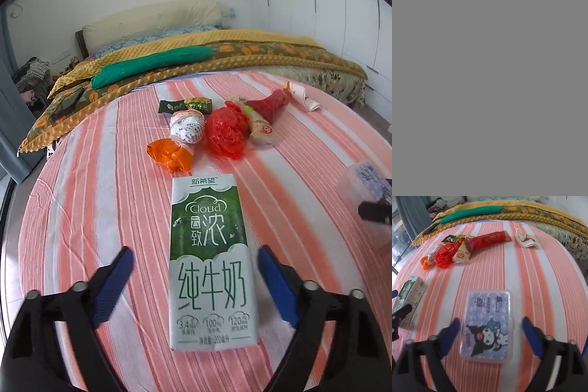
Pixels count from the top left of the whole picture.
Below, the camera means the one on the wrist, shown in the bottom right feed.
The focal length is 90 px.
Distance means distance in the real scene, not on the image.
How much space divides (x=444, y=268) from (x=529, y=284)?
19.2 cm

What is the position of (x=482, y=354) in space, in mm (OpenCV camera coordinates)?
(-8, 64, 82)

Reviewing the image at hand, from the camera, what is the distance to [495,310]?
105 millimetres

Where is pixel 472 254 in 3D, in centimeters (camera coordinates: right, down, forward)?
(-4.2, -9.5, 21.0)

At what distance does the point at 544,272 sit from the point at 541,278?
1.9cm

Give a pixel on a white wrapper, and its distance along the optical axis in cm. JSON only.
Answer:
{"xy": [526, 239], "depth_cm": 21.0}

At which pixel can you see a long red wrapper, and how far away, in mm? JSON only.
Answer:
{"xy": [489, 239], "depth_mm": 198}

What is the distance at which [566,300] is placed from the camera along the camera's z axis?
0.426ft

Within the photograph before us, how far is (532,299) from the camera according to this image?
0.458 feet

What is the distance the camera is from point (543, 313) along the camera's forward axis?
4.98 inches

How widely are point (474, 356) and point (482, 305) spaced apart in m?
0.060

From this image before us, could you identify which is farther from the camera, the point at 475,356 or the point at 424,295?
the point at 424,295

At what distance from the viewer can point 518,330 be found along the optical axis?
12.1 centimetres

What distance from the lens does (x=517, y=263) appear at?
181 millimetres

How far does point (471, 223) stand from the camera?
334 millimetres

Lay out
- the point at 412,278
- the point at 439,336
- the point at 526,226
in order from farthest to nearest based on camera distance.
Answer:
the point at 526,226 > the point at 412,278 > the point at 439,336

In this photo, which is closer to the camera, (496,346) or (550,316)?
(496,346)

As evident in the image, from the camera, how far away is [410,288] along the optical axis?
0.135 metres

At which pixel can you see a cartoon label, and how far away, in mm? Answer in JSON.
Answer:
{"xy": [489, 325], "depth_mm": 97}

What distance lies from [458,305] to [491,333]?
8.2cm
